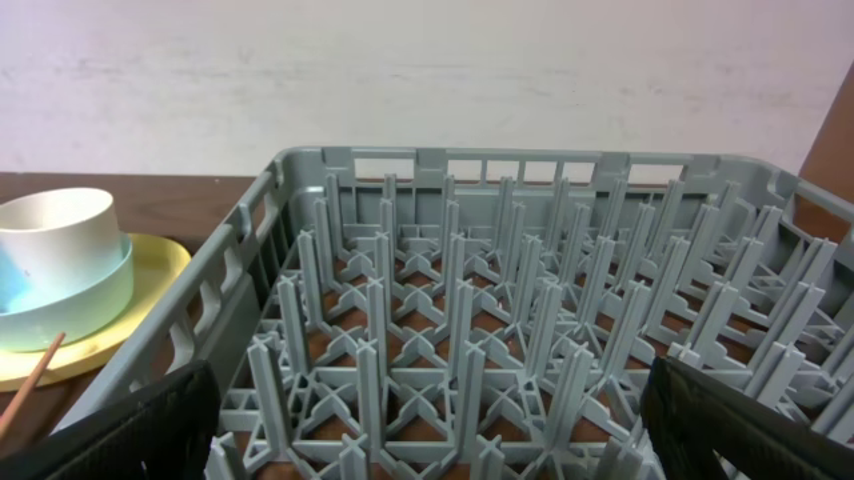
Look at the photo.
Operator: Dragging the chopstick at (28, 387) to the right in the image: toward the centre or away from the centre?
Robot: toward the centre
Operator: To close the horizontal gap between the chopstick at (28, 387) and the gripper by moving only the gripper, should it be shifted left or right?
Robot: left
